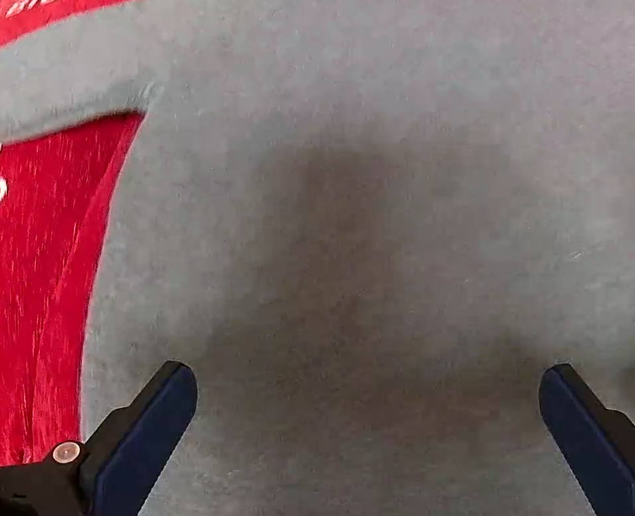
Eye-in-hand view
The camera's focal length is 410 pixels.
Which is at less depth: point [462, 322] or point [16, 310]?
=> point [462, 322]
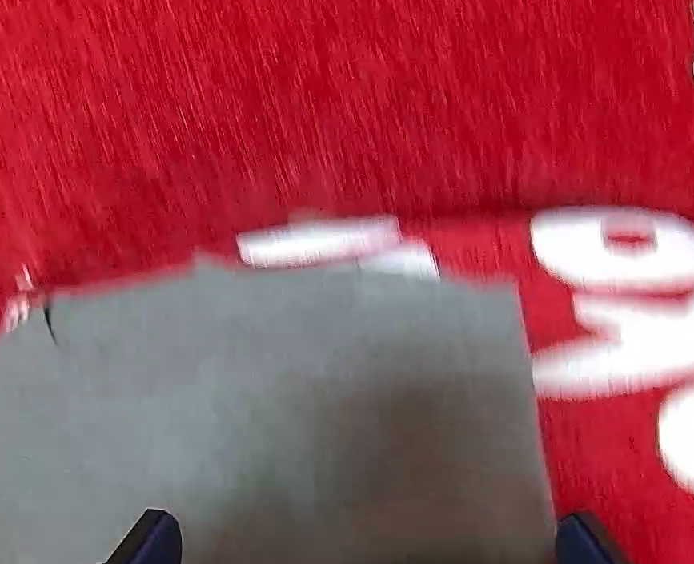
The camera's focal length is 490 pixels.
Which is at less depth: point [208, 22] or point [4, 263]?
=> point [208, 22]
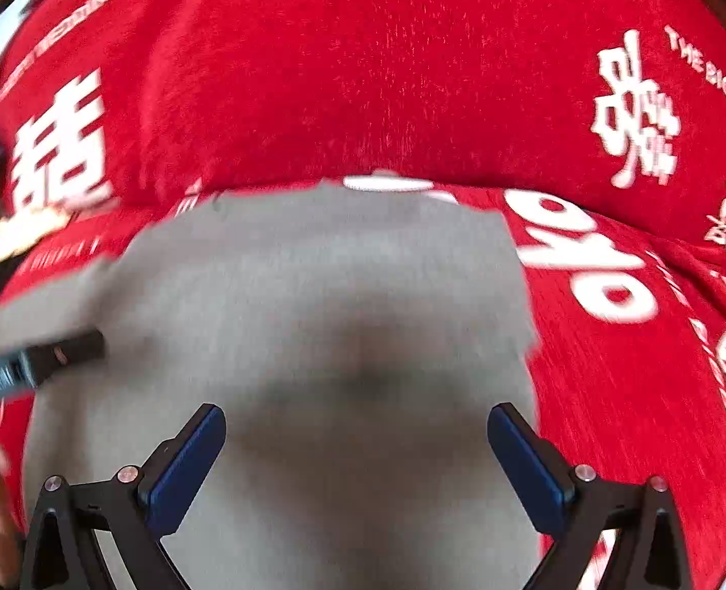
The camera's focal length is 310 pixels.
Which is at less depth: point [565, 537] or point [610, 443]?
=> point [565, 537]
